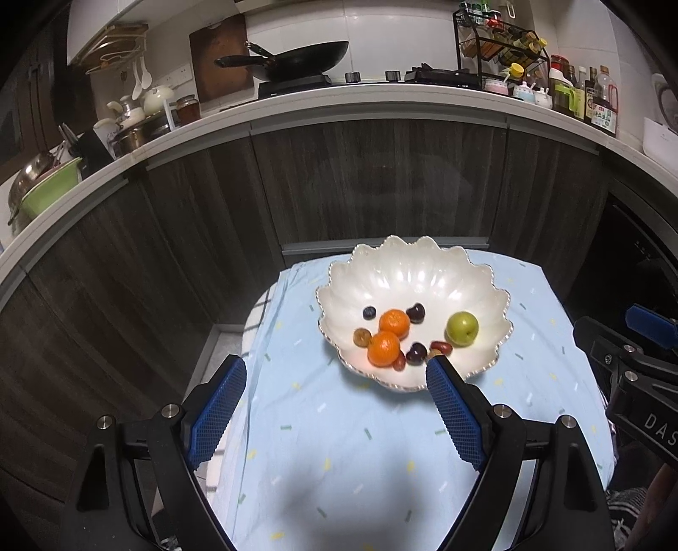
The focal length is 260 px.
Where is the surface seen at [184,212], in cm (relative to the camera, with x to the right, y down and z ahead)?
(-43.1, -21.6, 63.2)

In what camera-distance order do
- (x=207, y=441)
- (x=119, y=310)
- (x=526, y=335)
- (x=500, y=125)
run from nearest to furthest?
1. (x=207, y=441)
2. (x=526, y=335)
3. (x=500, y=125)
4. (x=119, y=310)

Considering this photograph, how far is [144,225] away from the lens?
59.5cm

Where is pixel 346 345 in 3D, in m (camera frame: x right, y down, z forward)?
(0.014, 0.078, 0.347)

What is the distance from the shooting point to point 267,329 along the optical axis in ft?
1.336

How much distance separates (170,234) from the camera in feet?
2.252

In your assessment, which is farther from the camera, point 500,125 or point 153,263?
point 153,263

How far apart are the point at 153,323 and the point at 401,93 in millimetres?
866

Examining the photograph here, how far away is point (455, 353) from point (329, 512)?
26.6cm

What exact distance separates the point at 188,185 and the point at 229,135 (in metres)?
0.189

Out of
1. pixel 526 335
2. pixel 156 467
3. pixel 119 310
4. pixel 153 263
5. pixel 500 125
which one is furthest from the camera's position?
pixel 153 263

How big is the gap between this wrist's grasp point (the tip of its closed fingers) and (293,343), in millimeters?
268

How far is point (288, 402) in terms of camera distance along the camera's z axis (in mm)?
317

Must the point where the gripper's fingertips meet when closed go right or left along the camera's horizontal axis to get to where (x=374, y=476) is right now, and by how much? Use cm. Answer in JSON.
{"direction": "right", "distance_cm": 4.4}

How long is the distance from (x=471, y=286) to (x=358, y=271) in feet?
0.635

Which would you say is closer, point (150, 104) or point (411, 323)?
point (411, 323)

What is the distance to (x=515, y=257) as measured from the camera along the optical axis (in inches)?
25.62

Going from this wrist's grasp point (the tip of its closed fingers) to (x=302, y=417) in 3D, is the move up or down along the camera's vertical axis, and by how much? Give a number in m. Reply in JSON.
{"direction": "down", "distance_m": 0.129}

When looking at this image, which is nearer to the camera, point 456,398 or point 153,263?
point 456,398

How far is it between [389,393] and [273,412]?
0.152m

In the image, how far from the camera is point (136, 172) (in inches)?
20.75

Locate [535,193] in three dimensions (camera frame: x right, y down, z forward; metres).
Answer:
(0.525, -0.249, 0.504)

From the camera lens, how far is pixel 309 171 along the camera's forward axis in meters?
0.549

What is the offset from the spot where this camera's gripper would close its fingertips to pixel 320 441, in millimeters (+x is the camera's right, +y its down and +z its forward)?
(-19, 150, 144)

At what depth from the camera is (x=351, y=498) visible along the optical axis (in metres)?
0.218

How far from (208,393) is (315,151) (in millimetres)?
552

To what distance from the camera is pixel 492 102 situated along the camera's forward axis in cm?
36.6
